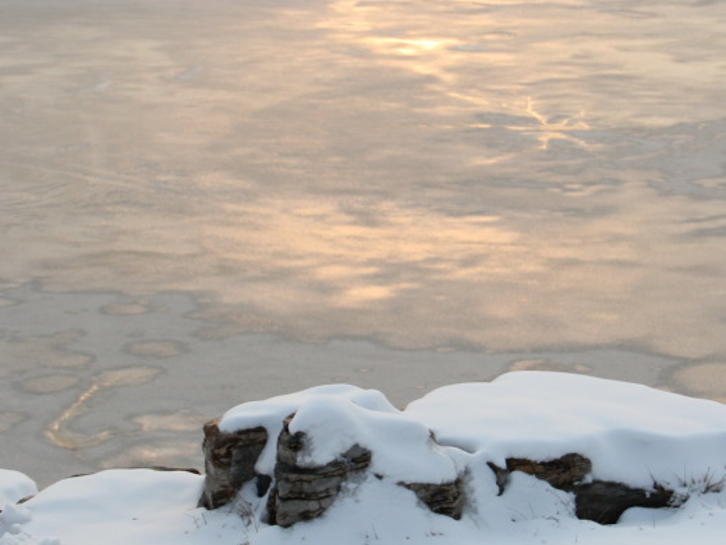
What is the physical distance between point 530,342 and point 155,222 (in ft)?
12.3

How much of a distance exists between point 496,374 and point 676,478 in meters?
2.34

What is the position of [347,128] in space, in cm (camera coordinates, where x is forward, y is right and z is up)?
(1343, -15, 140)

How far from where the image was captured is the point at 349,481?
5333mm

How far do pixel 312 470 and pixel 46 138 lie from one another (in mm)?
8777

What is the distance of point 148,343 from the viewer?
27.7 ft

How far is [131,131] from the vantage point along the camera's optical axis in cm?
1351

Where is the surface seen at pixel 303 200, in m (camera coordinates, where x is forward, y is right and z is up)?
(11.26, -0.49, 0.59)

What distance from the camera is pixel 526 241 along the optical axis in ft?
33.2

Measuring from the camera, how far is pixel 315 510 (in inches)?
209

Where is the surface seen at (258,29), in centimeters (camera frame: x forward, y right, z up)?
(1858, -140, 326)

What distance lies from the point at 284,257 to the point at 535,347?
2435mm

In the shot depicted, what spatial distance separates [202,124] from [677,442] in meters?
8.88

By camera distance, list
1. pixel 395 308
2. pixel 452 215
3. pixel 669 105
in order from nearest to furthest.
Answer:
pixel 395 308
pixel 452 215
pixel 669 105

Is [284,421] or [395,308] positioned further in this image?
[395,308]

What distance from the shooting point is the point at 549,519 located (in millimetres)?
5426

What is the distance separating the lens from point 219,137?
13277 mm

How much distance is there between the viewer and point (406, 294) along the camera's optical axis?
910 centimetres

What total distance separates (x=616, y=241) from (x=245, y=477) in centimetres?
515

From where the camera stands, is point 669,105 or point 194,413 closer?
point 194,413

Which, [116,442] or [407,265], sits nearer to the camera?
[116,442]

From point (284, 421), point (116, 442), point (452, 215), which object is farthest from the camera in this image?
point (452, 215)

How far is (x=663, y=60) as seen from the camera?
52.7 ft
